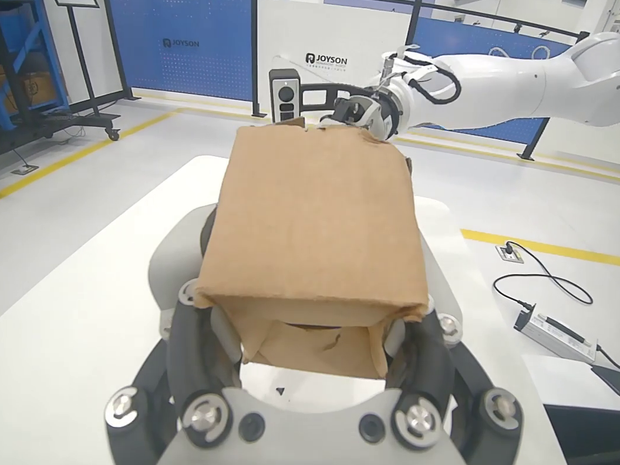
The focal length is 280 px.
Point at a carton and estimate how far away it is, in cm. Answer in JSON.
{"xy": [314, 225], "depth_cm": 9.5}
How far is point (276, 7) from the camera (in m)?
2.435
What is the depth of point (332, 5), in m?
2.378
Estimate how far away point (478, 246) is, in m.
1.565
